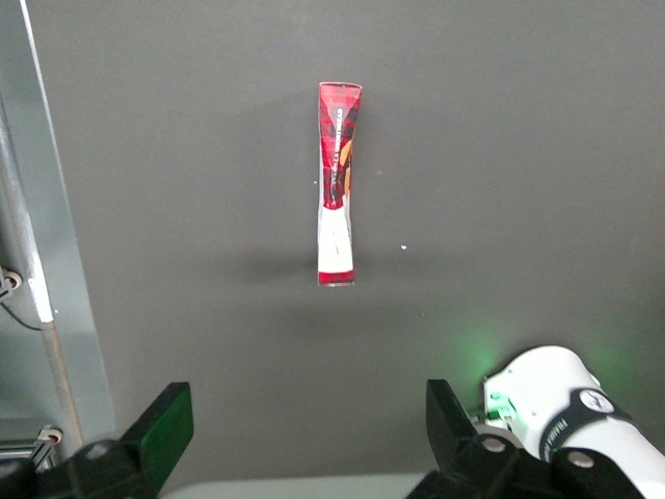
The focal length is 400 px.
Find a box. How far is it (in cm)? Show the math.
Pixel: (338, 186)
Edge pixels: (331, 285), (340, 83)
Apparent size = √((340 − 331)² + (285 − 83)²) = 202 px
Real size ≈ 21.2 cm
Distance = focal length × real size ÷ apparent size = 400 × 21.2 ÷ 202 = 42.0 cm
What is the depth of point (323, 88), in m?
0.38
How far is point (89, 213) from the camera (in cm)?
50.9
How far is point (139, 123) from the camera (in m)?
0.48
